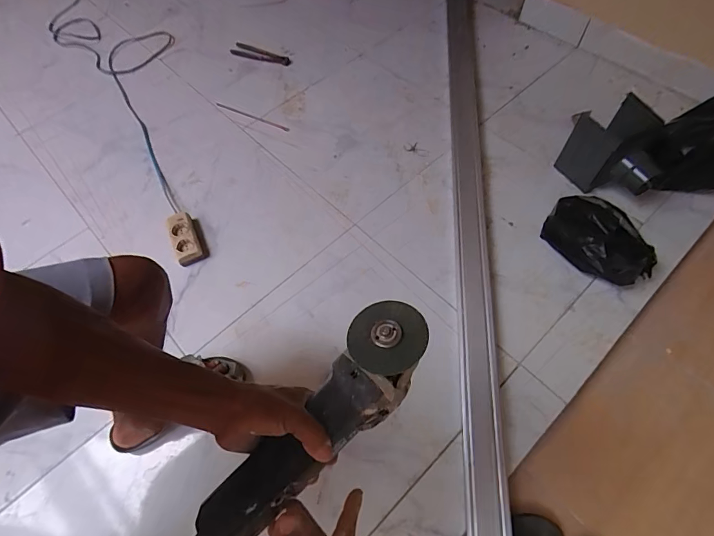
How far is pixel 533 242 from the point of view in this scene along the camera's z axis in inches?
37.01

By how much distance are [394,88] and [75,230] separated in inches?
38.21

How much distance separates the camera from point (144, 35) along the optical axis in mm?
1392

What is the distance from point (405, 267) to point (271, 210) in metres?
0.377

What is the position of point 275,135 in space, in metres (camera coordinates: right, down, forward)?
(-0.233, -0.378, 1.159)

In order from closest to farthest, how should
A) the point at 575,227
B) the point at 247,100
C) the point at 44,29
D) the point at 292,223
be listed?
the point at 575,227 < the point at 292,223 < the point at 247,100 < the point at 44,29

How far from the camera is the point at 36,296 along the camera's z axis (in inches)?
13.35

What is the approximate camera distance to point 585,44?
119.8 centimetres

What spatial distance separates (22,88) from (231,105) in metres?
0.710

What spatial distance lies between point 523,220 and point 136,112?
1154 millimetres

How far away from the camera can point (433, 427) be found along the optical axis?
0.774 meters

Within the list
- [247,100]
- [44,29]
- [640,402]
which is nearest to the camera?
[640,402]

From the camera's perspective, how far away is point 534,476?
2.422ft

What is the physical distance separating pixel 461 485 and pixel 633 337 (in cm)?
47.3

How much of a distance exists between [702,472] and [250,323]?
2.962 ft

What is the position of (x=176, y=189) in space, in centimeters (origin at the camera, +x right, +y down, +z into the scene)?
(-49.1, -21.3, 110.2)

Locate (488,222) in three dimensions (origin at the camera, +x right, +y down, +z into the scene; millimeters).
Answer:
(322, -111, 990)

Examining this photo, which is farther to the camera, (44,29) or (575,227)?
(44,29)

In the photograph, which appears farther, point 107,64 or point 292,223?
point 107,64

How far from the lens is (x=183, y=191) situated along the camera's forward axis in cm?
110.7

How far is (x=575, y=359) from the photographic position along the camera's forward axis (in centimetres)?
81.4

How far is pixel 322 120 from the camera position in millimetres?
1176

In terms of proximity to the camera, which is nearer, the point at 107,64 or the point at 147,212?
the point at 147,212
